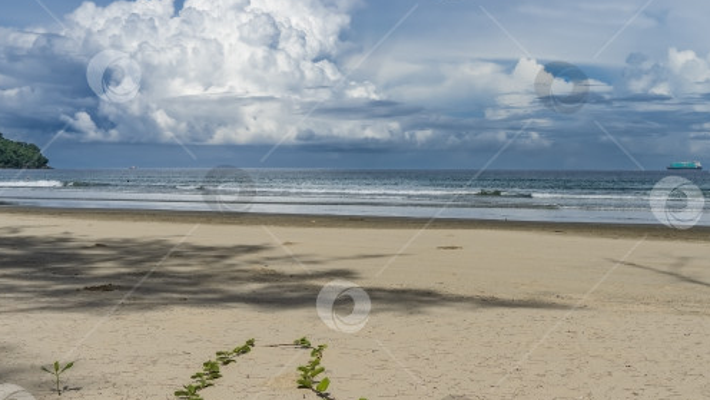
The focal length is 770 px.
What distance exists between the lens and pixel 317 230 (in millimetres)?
21986

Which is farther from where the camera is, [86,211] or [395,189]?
[395,189]

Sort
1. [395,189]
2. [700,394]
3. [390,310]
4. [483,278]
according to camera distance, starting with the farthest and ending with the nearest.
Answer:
[395,189] > [483,278] > [390,310] > [700,394]

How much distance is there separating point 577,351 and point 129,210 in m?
29.7

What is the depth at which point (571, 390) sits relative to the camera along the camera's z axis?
5.20 metres

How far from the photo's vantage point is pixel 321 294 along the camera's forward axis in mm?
9646

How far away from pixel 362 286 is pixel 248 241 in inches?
291

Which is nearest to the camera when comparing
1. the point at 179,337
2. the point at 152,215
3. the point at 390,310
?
the point at 179,337

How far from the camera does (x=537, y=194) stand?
51.9 m

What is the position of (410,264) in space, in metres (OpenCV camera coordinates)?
(0.95, 1.11, 13.28)

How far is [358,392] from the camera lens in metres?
5.29

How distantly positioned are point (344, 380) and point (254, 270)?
22.6 ft

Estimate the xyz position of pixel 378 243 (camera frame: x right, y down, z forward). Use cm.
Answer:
(55, 98, 1761)

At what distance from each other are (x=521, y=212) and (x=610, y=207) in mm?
6815

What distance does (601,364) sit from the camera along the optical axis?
231 inches

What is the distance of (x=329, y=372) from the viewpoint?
5.77m

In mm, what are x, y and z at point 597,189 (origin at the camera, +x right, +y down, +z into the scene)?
(19361, -807, 60336)

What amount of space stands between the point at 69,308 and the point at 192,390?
3.88 m

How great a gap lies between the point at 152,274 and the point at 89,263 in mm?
2056

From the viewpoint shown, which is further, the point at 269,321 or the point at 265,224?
the point at 265,224

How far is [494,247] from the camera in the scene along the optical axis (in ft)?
54.1

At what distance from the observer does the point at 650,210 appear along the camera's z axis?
3541 cm

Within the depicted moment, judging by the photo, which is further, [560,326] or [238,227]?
[238,227]
